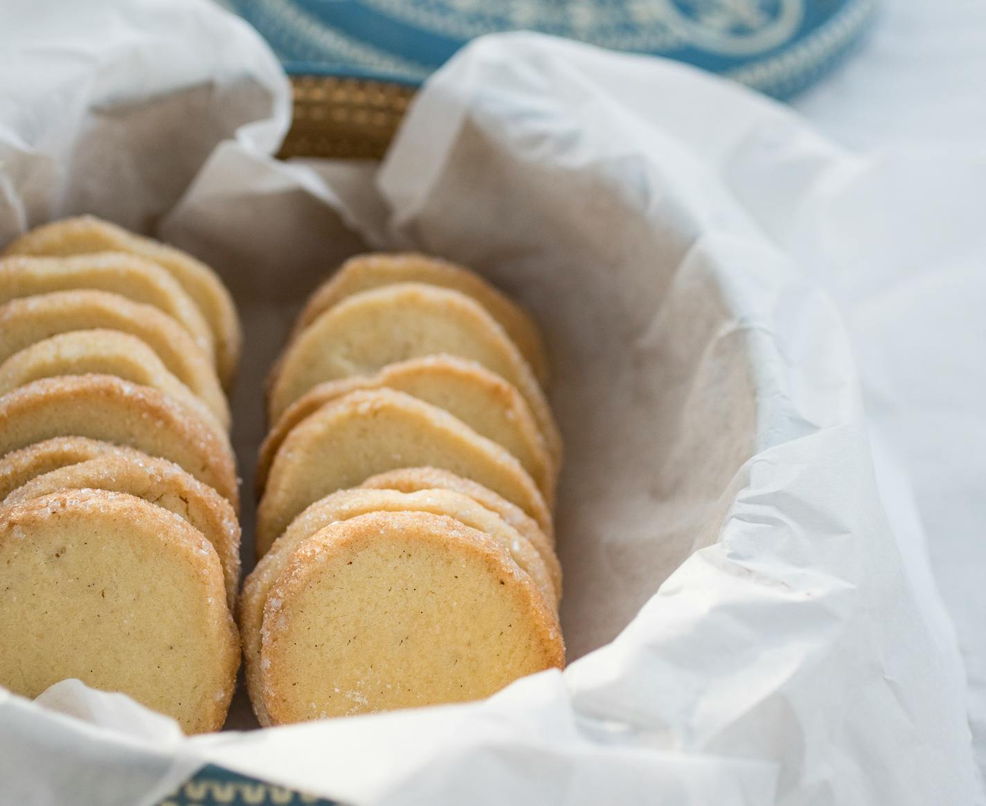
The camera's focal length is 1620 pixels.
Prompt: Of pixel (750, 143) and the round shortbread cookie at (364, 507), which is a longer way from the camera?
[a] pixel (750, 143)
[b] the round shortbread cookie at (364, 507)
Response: a

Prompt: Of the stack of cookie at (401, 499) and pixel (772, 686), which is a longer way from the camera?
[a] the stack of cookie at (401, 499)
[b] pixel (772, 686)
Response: a

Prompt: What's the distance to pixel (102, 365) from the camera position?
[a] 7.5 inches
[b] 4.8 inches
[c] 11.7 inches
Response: c

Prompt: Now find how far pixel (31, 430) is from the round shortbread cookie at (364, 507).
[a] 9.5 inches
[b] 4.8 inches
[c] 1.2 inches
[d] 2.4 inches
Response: d

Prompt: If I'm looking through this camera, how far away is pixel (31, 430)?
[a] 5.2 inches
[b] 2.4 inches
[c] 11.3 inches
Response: c

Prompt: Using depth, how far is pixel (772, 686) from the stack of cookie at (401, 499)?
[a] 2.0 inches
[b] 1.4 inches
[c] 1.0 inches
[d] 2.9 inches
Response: d

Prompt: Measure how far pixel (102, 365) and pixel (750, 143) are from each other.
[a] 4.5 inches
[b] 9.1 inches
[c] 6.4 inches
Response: c

